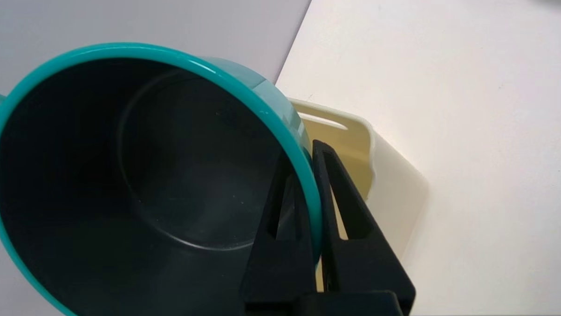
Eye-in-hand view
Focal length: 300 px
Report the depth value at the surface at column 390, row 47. Around 0.275m.
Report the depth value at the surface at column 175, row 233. Around 0.121m.
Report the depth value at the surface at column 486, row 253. Around 0.194m.
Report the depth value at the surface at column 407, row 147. Around 0.244m.
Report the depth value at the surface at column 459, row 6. Around 0.244m.
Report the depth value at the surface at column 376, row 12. Around 0.294m.
